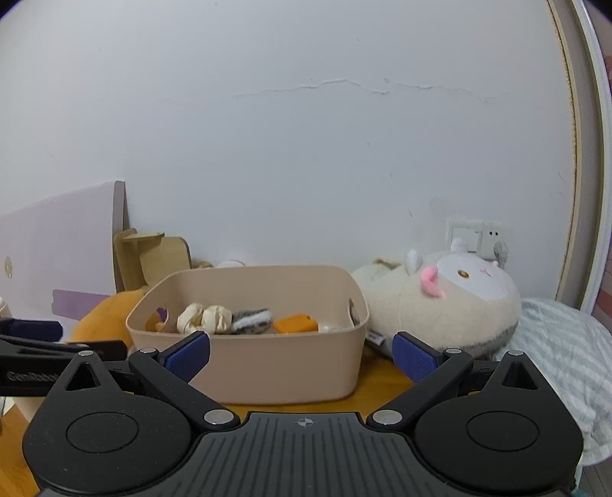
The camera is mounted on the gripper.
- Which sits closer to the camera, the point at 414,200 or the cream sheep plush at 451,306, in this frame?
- the cream sheep plush at 451,306
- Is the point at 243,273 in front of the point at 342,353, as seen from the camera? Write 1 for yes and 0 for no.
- 0
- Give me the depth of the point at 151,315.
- 37.0 cm
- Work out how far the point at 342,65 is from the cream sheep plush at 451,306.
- 50.0 cm
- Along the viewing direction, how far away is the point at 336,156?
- 54.9 cm
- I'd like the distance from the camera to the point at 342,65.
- 47.8 cm
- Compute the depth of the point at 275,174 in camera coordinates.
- 57.7 cm
